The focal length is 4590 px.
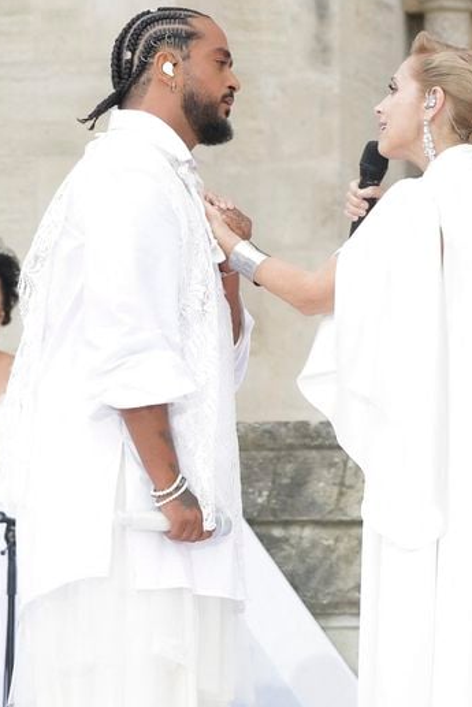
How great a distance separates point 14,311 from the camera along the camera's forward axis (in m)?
16.4

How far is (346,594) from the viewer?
515 inches

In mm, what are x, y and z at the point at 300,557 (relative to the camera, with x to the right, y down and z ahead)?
(187, 592, 13310)

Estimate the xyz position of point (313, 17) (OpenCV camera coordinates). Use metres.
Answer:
(0.29, -1.23, 16.81)

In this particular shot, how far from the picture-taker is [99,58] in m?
16.1

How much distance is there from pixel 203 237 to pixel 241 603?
0.71 metres

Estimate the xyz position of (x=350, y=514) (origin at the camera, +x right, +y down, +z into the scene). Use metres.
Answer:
(0.34, 0.47, 13.40)

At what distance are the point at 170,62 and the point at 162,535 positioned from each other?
3.49 feet

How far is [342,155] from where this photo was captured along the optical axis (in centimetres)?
1672

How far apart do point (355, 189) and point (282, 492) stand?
4.74 meters

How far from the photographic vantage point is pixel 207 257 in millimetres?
8798

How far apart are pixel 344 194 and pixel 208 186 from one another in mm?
525

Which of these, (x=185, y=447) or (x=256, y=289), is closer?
(x=185, y=447)

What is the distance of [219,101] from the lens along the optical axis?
9025mm

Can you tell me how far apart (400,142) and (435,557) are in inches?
34.4

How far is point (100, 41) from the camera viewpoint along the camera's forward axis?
52.9 ft

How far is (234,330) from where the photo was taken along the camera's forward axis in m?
9.45

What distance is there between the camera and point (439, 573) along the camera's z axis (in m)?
8.19

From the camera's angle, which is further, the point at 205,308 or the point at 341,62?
the point at 341,62

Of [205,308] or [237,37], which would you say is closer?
[205,308]

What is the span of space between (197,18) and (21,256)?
287 inches
